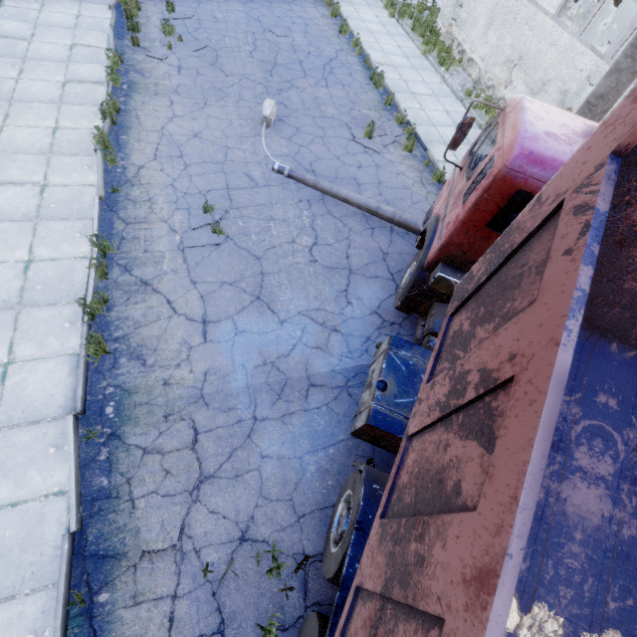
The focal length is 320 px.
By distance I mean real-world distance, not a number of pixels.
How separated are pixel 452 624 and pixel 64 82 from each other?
1260cm

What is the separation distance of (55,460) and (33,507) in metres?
0.56

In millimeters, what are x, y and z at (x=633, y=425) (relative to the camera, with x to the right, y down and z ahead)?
(2732, 928, 2762)

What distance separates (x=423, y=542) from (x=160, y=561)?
12.9ft

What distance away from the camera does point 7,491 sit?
162 inches

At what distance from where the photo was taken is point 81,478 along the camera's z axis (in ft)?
14.2

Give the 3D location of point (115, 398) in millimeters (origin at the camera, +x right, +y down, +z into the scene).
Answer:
(-3118, 1233, 4902)

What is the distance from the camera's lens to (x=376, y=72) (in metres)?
11.6

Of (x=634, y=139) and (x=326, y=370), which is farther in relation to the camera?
(x=326, y=370)

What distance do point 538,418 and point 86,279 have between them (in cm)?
689

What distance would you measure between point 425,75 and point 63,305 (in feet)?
49.6

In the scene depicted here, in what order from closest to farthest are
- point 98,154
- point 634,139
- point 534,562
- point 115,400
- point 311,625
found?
point 634,139
point 534,562
point 311,625
point 115,400
point 98,154

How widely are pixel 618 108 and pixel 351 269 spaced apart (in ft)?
17.9

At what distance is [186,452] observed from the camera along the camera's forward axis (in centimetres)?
466

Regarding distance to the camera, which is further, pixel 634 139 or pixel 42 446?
pixel 42 446

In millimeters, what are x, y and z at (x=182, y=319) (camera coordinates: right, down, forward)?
(-2453, 27, 5750)

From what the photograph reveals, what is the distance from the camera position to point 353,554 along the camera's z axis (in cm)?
326

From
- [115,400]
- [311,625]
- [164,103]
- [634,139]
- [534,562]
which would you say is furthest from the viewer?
[164,103]

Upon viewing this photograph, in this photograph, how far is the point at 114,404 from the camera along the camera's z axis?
4.86 m

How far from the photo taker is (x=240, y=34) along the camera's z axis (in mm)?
11648

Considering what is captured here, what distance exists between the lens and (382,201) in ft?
27.9

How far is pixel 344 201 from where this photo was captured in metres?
8.00

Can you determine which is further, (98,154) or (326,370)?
(98,154)
